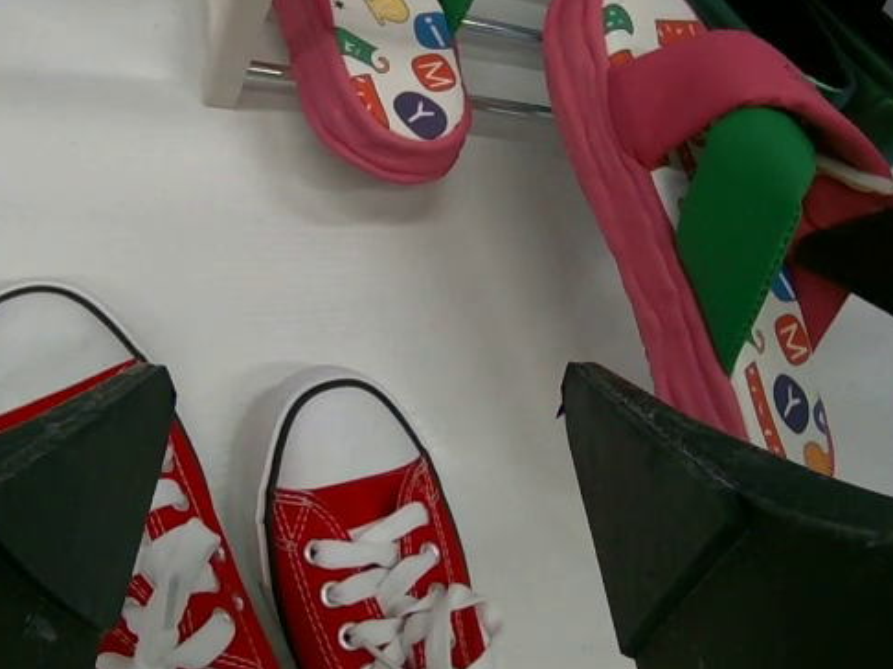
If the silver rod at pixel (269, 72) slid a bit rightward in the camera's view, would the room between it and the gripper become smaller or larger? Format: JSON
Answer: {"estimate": "smaller"}
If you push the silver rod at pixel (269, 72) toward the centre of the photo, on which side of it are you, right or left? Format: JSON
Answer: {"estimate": "left"}
